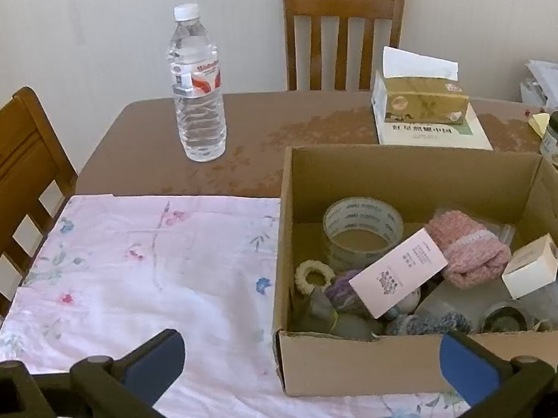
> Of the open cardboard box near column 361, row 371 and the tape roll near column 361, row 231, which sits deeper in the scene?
The tape roll is the farther one.
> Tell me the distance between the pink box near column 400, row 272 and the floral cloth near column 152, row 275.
Around 25.4cm.
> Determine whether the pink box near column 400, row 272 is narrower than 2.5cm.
no
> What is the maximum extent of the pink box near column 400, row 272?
About 7.8cm, I think.
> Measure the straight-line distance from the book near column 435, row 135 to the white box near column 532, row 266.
33.6cm
